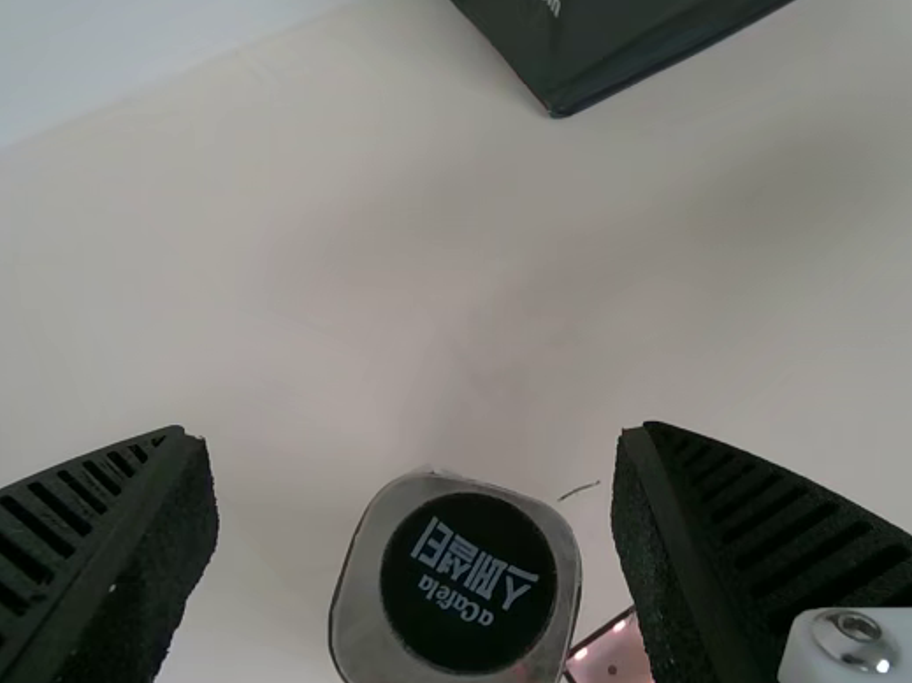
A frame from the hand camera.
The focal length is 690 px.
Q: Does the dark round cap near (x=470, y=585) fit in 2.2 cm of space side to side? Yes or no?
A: no
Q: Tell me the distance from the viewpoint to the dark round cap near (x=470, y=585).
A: approx. 5.8 in
